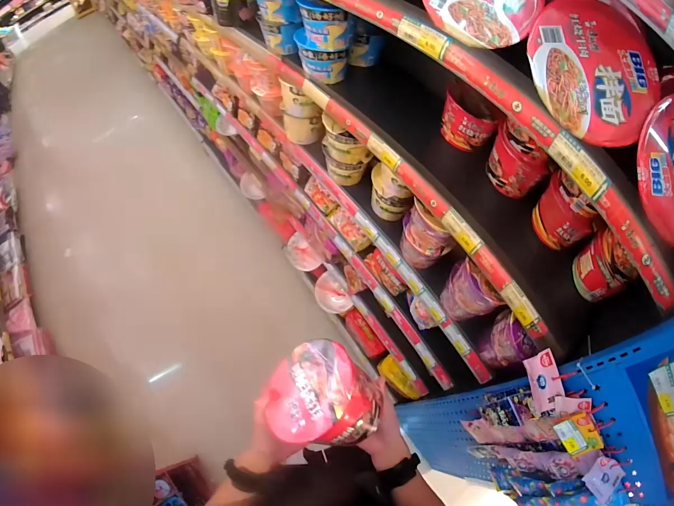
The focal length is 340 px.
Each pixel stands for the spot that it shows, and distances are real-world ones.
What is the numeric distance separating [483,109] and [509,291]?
345 millimetres

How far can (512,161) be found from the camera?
55.7 centimetres

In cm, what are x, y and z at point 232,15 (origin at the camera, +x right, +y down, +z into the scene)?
(-26.4, -69.4, 78.6)

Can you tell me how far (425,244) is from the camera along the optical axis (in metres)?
0.746

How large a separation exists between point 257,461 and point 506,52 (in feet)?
2.099

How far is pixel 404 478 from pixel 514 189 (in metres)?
0.547

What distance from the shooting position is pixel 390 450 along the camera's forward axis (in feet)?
1.467

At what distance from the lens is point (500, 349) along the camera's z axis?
2.088ft

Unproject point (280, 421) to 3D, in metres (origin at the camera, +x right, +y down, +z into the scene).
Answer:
(-0.061, 0.204, 0.377)

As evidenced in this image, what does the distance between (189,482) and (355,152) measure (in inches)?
49.15

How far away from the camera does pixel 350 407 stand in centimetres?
35.1

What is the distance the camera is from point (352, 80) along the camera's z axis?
833 millimetres

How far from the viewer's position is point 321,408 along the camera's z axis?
359 millimetres

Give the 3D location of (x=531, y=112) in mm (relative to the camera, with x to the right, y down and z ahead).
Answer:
(255, -172, 356)

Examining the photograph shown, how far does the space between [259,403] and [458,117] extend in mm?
609

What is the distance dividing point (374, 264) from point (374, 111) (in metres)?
0.451

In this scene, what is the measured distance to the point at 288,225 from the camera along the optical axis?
4.652ft

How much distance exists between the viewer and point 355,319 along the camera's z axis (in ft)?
4.473
